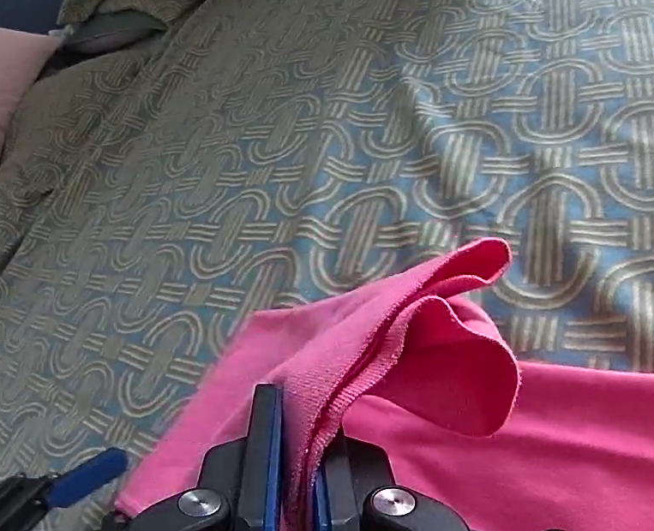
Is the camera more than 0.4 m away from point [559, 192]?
No.

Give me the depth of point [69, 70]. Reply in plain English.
Somewhere near 0.789 m.

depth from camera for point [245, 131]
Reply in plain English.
I'd say 0.501 m.

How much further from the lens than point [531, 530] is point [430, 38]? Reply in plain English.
It's 0.271 m farther away.

